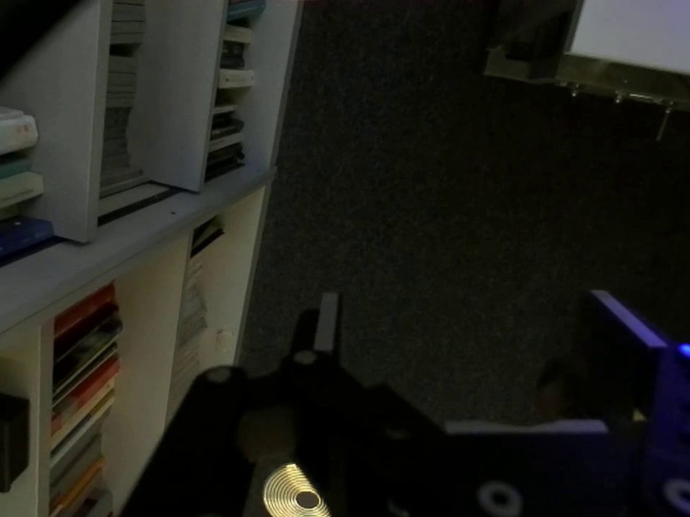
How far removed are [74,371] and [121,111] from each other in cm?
42.1

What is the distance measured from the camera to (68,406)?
794mm

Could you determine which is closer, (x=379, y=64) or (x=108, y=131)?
(x=108, y=131)

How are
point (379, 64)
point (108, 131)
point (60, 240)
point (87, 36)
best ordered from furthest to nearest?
point (379, 64) → point (108, 131) → point (60, 240) → point (87, 36)

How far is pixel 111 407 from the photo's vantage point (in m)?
0.953

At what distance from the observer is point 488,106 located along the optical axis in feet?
3.607

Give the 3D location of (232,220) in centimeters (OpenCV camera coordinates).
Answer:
(-26.9, -9.1, 119.7)

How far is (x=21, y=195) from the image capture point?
0.534 meters

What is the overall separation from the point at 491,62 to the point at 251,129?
1.832 ft

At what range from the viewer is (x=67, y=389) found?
785mm

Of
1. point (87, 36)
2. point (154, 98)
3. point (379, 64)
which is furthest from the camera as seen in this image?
point (379, 64)

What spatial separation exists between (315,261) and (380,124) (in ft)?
1.250

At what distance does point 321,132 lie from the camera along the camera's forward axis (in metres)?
1.177

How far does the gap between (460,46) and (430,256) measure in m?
0.490

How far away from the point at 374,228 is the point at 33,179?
2.606 ft

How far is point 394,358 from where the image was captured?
1.331 m

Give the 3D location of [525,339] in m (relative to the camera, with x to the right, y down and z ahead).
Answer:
(0.469, 0.211, 1.254)

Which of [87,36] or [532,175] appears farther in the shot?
[532,175]

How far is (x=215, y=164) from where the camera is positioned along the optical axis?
1048 mm

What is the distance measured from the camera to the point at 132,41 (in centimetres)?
79.3

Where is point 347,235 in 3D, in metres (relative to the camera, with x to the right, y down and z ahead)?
(0.008, -0.057, 1.243)

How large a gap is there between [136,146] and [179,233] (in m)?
0.236
